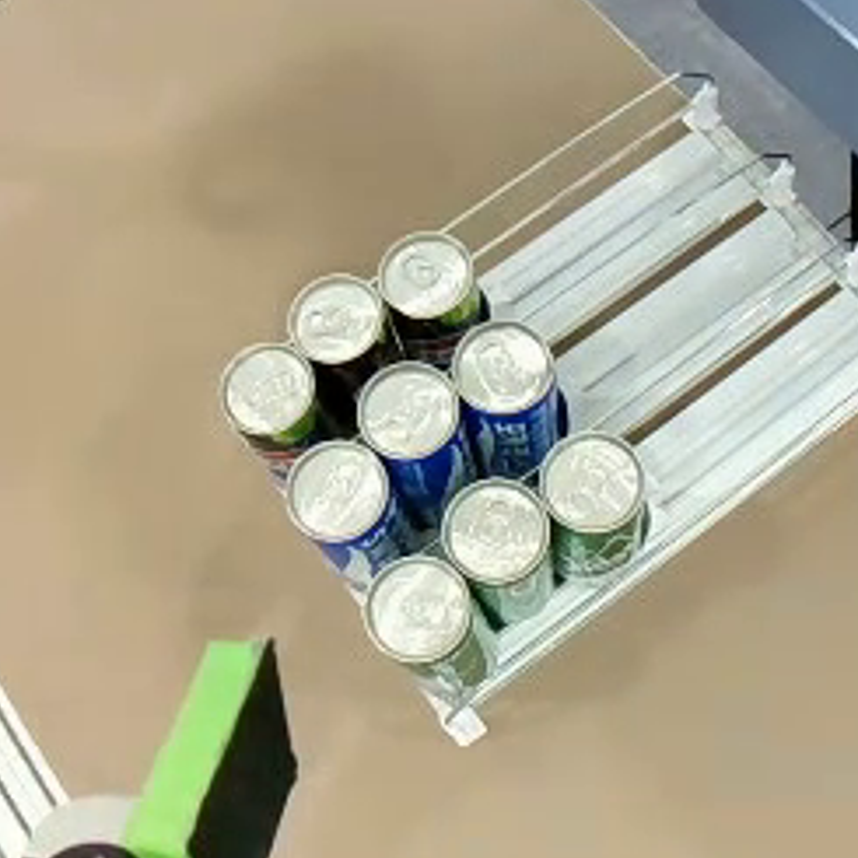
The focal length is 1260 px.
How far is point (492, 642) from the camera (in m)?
0.67
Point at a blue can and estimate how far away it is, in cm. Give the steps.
Location: (506, 369)
Opposite edges: (468, 411), (556, 388)
Apparent size = sqrt((556 - 468)**2 + (411 - 388)**2) = 91 px
Actual size ~ 4.5 cm
Distance = focal length * actual size / apparent size = 1260 * 4.5 / 91 = 62.3 cm
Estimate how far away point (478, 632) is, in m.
0.62
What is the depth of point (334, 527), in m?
0.60
